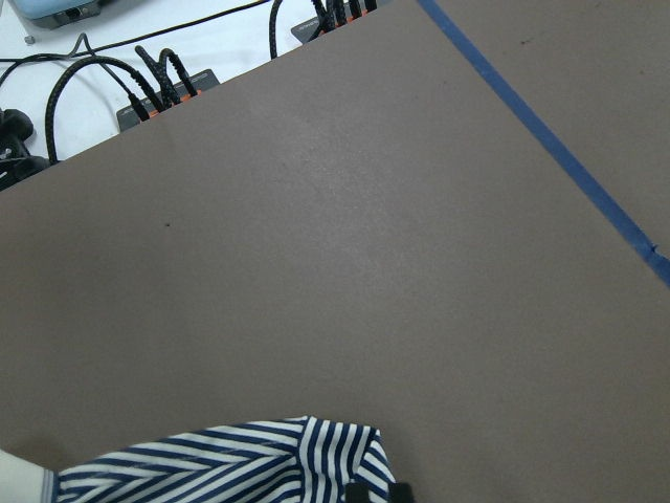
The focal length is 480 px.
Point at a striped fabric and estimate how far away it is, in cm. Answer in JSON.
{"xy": [304, 460], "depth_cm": 21.5}
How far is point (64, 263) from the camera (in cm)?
27.6
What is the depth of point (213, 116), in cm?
30.9
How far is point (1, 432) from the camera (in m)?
0.24
